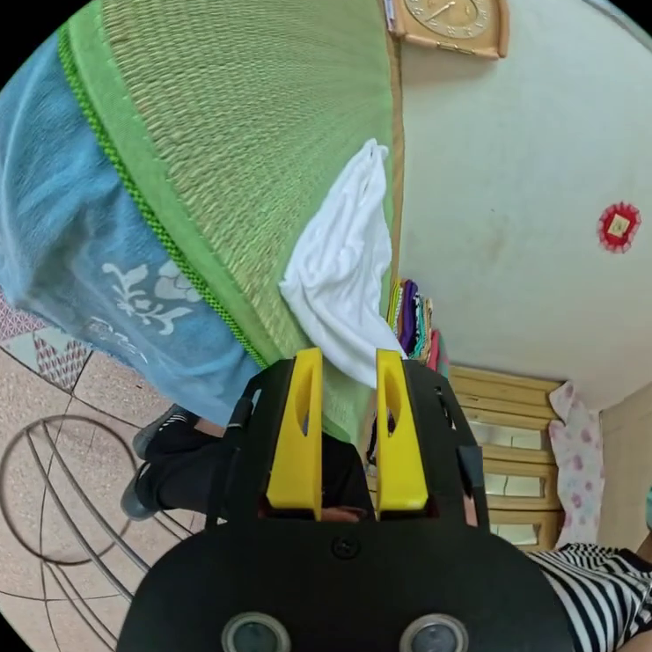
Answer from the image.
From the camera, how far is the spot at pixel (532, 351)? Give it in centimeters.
148.6 centimeters
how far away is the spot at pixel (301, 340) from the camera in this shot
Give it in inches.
9.3 inches
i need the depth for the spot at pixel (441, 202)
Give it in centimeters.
98.2 centimeters
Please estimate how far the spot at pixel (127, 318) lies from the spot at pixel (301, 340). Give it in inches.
5.9 inches
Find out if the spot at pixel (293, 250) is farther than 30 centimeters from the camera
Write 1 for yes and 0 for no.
0
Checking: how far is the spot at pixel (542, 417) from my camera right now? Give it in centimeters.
146.2 centimeters
